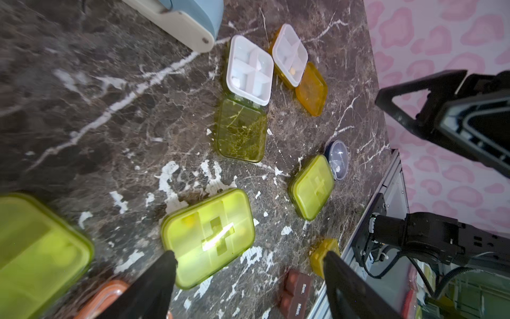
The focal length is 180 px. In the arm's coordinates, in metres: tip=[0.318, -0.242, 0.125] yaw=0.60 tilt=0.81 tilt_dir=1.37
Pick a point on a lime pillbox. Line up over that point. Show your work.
Lime pillbox: at (210, 234)
Spot straight below the gripper: (189, 220)
Offset right in the picture ≈ 0.020 m
Offset up in the picture ≈ -0.016 m
Picture right, in the arm's axes = (cos(yaw), sin(yaw)) = (cos(0.60), sin(0.60)) = (0.825, 0.565)
Picture up, in the arm's axes = (-sin(yaw), cos(yaw)) = (-0.565, 0.825)
Move = offset right × picture right + offset up × picture up = 0.020 × (0.825, 0.565) + (-0.016) × (-0.565, 0.825) = (0.026, -0.002) m
Goal = tip + move = (0.318, -0.242) + (0.026, -0.002) = (0.344, -0.244) m
Distance to move = √(0.026² + (-0.002)²) = 0.026 m
Lined up to begin with (within 0.02 m)? 0.026 ≥ 0.02, so no
